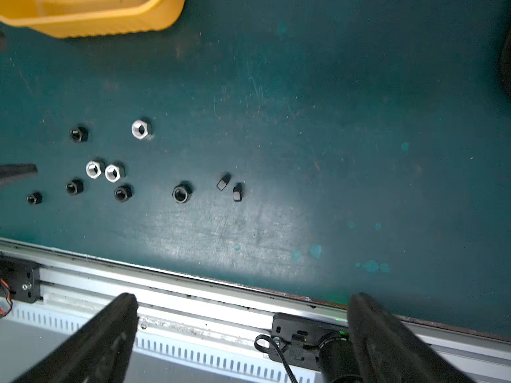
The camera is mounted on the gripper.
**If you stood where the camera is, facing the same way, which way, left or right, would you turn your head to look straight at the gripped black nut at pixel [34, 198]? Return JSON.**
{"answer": "left"}

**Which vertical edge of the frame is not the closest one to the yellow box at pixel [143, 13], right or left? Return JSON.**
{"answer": "right"}

